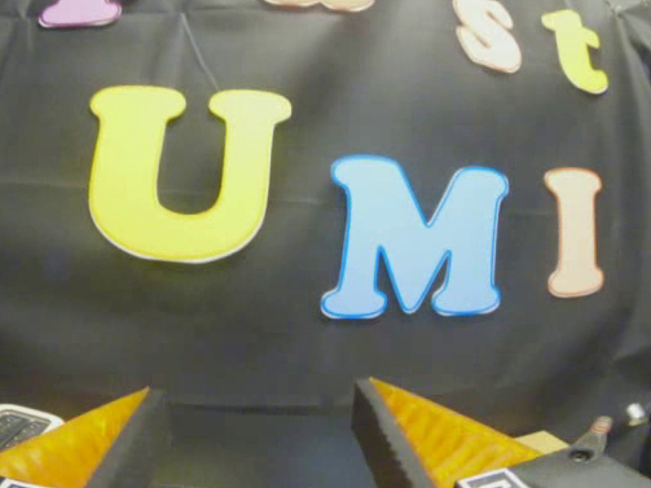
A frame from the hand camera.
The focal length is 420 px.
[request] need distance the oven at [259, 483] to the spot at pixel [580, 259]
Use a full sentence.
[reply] The real-world distance between the oven at [259, 483] and the spot at pixel [580, 259] is approximately 77.0 cm.
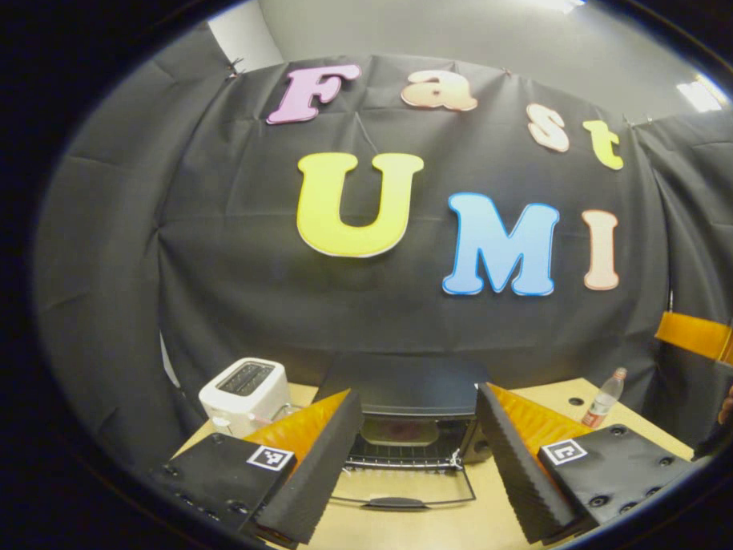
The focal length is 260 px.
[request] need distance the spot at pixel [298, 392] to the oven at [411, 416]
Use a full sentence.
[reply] The real-world distance between the spot at pixel [298, 392] and the oven at [411, 416] is approximately 46.8 cm.
